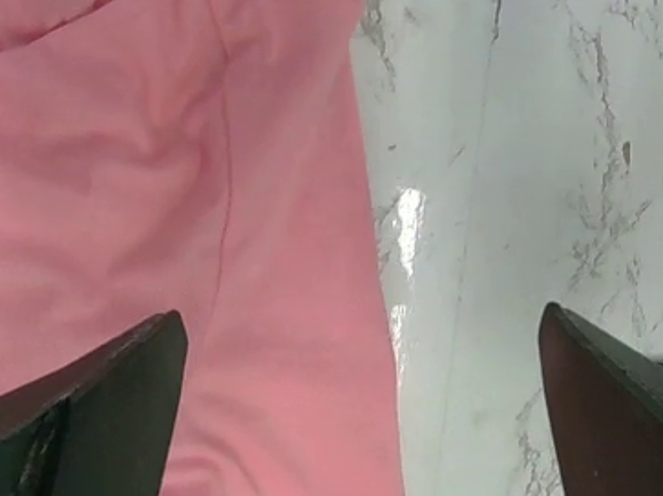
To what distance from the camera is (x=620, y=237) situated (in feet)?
1.405

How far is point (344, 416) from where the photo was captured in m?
0.347

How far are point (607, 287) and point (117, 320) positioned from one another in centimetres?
29.0

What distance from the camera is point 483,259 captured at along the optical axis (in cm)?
38.2

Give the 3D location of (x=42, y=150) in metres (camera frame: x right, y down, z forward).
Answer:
(-0.107, -0.036, 0.269)

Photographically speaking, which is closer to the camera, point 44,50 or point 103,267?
point 44,50

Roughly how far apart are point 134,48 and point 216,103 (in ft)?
0.121

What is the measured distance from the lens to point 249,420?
31.8 cm

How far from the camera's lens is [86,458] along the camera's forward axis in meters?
0.098

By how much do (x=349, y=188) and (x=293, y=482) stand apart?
0.143 meters

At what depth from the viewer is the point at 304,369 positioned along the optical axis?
0.326m

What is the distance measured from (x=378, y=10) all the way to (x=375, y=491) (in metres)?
0.242

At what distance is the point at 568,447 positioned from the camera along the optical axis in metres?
0.127

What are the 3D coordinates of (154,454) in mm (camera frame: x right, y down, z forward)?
(-31, 37, 128)

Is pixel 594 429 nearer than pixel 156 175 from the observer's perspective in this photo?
Yes

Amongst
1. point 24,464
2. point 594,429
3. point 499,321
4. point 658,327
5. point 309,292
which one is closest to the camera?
point 24,464

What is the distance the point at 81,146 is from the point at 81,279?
0.054 metres

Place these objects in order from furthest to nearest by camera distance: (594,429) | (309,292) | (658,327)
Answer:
(658,327) > (309,292) > (594,429)

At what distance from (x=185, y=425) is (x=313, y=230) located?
10.2 cm

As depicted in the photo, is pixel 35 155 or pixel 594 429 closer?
pixel 594 429

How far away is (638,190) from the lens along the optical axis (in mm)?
429

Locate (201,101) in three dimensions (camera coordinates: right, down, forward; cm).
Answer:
(-5.2, -5.9, 28.9)

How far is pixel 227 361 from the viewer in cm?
31.0
